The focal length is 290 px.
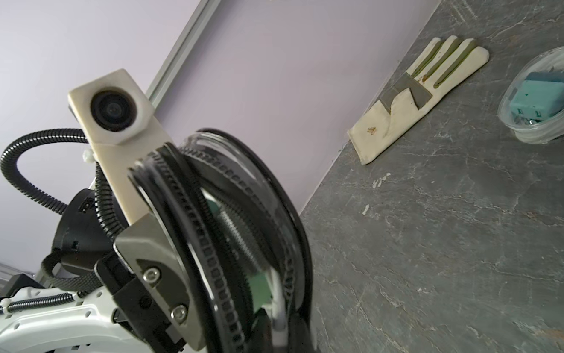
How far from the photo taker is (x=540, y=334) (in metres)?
0.27

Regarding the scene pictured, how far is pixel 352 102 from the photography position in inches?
26.22

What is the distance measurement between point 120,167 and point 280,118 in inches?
20.32

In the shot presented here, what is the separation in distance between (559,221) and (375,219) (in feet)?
0.73

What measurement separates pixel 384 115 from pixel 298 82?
0.19 metres

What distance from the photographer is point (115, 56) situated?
1.731 ft

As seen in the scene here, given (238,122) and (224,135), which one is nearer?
(224,135)

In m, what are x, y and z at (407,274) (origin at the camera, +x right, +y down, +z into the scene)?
(0.167, 0.122, 0.390)

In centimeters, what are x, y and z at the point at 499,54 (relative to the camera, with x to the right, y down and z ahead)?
(32.5, -17.0, 43.6)

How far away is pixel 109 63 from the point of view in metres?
0.53

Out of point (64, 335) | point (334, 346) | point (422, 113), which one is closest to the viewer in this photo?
point (64, 335)

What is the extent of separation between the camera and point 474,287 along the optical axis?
0.32 metres

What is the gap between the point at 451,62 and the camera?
0.49 meters

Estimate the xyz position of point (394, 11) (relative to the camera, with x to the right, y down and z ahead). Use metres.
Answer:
(0.250, -0.342, 0.641)

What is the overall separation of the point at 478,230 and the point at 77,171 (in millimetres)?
679

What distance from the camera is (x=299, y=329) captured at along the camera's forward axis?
77mm

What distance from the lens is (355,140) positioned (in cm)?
60.8

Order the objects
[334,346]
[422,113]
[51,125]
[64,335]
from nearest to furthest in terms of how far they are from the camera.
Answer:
1. [64,335]
2. [334,346]
3. [422,113]
4. [51,125]

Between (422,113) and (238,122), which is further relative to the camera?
(238,122)

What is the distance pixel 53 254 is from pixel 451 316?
39.0cm

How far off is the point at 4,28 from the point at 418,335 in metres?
0.76

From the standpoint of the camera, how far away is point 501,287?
303mm

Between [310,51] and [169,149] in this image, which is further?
[310,51]
